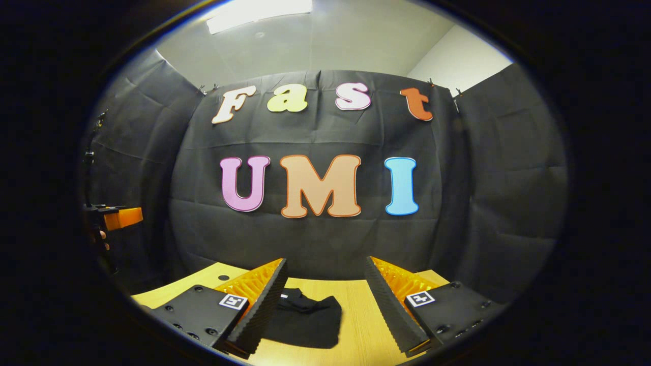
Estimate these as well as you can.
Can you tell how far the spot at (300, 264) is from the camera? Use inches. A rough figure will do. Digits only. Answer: 28
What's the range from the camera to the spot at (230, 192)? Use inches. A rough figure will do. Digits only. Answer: 29
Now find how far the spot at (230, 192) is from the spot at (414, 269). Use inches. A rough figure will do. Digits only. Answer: 40
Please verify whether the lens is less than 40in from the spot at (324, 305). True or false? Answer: true
